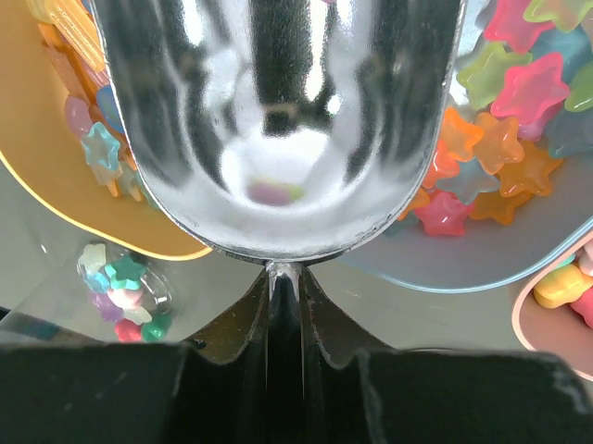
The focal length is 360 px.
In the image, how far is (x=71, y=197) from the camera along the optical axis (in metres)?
0.16

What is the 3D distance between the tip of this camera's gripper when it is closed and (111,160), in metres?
0.09

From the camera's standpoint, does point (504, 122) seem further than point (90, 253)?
No

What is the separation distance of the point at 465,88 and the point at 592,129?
0.04m

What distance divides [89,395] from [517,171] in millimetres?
136

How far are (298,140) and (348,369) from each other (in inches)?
2.50

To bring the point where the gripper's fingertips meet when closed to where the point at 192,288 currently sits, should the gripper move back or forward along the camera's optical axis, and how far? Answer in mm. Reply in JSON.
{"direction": "forward", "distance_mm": 96}

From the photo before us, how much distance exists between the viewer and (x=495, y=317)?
7.58 inches

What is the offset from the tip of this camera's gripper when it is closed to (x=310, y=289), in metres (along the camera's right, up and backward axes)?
(0.008, 0.000, 0.037)

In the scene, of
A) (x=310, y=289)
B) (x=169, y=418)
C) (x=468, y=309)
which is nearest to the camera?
(x=169, y=418)

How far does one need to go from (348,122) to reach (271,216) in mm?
31

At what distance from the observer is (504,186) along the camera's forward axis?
127 millimetres

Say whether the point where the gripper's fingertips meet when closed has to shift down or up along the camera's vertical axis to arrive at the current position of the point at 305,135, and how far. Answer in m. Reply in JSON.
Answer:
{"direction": "up", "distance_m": 0.042}

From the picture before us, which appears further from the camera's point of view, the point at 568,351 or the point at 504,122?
the point at 568,351

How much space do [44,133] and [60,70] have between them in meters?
0.03

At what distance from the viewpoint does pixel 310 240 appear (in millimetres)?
97

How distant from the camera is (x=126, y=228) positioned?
0.532 feet

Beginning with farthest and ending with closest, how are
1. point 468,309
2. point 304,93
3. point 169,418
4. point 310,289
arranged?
point 468,309 > point 310,289 > point 304,93 > point 169,418

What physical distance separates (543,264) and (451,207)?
37mm

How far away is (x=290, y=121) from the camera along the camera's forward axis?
8.5 cm

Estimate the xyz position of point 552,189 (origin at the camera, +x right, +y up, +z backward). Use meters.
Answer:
(0.086, 0.012, -0.120)

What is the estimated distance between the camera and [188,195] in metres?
0.09

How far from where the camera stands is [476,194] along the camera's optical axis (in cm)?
13.4

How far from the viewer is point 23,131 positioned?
0.491ft

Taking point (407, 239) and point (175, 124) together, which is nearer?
point (175, 124)

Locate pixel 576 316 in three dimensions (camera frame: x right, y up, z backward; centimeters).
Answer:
(12.4, -4.1, -15.9)

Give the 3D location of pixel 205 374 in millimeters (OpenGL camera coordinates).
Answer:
(-8, -13, -32)
